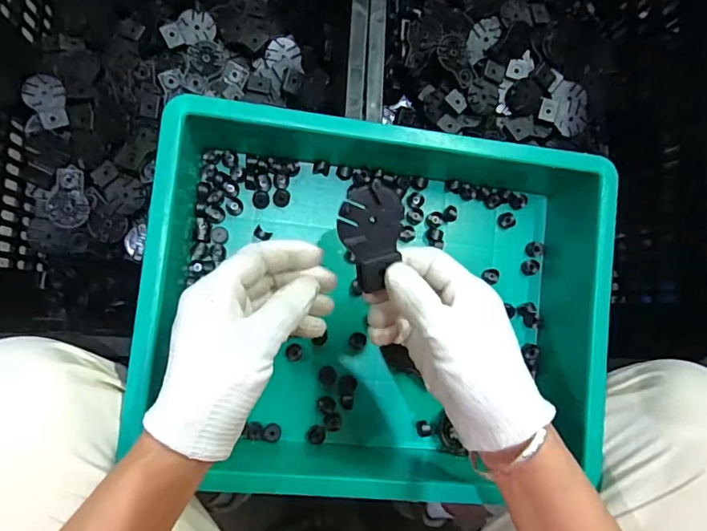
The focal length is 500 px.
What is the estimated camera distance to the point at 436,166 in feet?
1.483

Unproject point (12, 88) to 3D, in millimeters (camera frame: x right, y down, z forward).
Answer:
(-350, -181, 518)

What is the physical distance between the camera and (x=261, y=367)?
0.267 metres

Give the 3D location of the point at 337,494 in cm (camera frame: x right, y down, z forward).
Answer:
(-1.1, 16.2, 35.7)

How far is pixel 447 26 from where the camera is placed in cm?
59.3

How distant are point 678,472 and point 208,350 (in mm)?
318

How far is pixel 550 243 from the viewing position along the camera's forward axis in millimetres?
449

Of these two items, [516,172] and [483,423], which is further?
[516,172]

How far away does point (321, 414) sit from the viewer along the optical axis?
16.55 inches

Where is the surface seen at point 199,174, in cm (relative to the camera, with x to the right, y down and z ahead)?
(-12.6, -7.4, 41.0)

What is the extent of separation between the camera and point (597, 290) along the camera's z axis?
39.1 cm

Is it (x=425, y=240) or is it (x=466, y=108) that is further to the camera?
(x=466, y=108)

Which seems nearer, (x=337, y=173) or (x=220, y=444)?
(x=220, y=444)

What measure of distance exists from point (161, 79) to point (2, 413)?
1.298 ft

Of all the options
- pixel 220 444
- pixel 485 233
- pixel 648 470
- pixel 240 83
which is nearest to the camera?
pixel 220 444

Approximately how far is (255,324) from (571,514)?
200 mm

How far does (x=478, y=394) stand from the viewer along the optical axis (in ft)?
0.908

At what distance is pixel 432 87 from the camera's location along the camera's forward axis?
595 millimetres

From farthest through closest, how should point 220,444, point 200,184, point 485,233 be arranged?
point 485,233
point 200,184
point 220,444

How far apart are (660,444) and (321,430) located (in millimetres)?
248

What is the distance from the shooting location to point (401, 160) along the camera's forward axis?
44.3 cm

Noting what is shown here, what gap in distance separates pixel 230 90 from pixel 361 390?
1.184 ft

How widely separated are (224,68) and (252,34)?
0.180 feet
